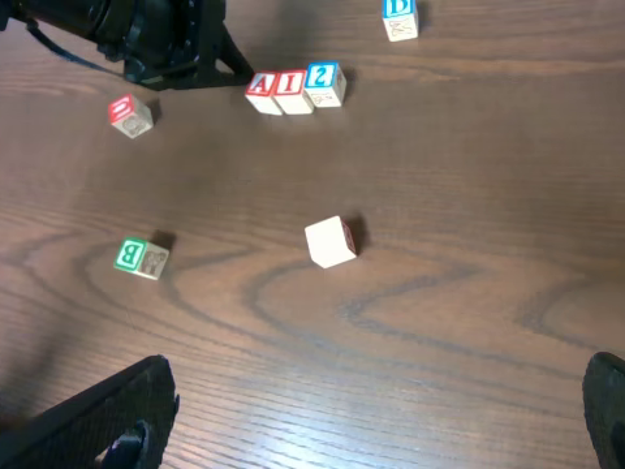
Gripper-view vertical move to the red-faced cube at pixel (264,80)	Up.
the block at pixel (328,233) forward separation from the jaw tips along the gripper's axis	23.8 cm.
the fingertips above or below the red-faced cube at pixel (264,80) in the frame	Below.
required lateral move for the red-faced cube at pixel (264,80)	Left.
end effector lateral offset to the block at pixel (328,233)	Left 3.7 cm.
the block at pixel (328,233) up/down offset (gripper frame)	Down 7.2 cm.
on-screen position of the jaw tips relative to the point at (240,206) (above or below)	Below.
